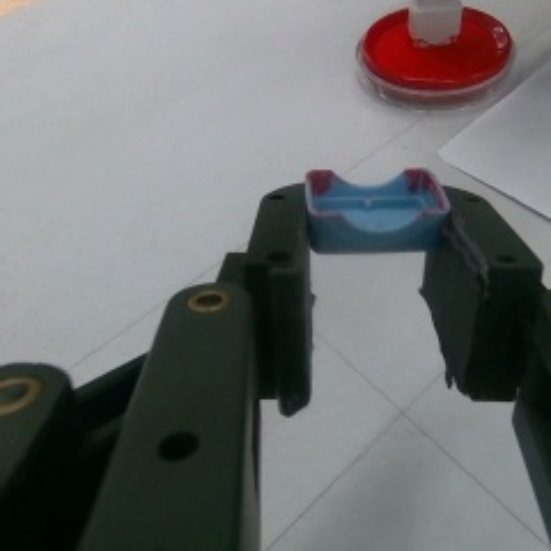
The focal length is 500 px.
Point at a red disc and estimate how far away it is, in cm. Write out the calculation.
Location: (455, 65)
Endpoints: (361, 52), (510, 47)
Size in the image = √((510 − 361)² + (52 − 47)²) = 149 px
True size ≈ 7.3 cm
Depth = focal length × true size / size in the image = 500 × 7.3 / 149 = 24.5 cm
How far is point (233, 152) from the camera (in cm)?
23.1
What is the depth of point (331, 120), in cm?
24.0
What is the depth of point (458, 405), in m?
0.15
